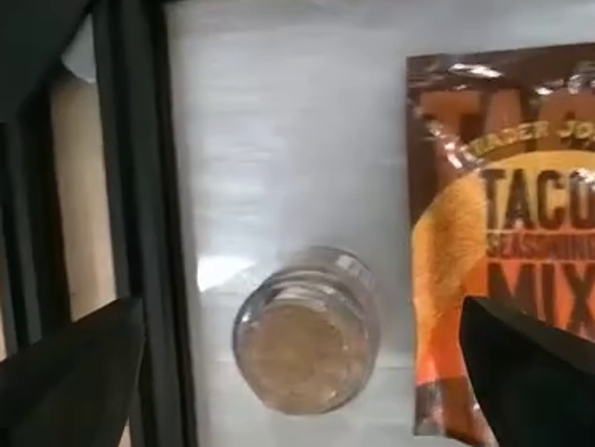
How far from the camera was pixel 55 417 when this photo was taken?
6.6 cm

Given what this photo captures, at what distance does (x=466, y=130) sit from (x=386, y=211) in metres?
0.04

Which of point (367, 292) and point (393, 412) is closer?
point (367, 292)

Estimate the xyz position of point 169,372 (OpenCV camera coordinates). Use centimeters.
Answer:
(-5.0, 5.8, 19.7)

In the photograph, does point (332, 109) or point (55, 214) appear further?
point (55, 214)

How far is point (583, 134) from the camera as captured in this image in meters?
0.17

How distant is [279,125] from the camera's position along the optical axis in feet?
0.63

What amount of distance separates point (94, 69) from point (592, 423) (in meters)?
0.18

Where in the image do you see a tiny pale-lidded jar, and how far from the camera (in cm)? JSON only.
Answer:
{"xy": [303, 332], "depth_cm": 13.5}

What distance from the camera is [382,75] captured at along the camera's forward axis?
0.596 feet

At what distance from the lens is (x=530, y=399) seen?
8.5 cm

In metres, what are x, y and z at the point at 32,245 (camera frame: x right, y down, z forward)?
(-0.106, 0.009, 0.198)

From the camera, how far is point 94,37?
182 mm

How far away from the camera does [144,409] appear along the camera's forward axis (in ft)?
0.65

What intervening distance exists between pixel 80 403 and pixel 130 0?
15.4 centimetres

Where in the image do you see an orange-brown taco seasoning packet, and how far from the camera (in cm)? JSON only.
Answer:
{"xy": [552, 229], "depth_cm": 16.5}

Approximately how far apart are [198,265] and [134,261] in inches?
1.01

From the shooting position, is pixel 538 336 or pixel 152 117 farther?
pixel 152 117

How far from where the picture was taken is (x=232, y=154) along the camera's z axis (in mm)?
196
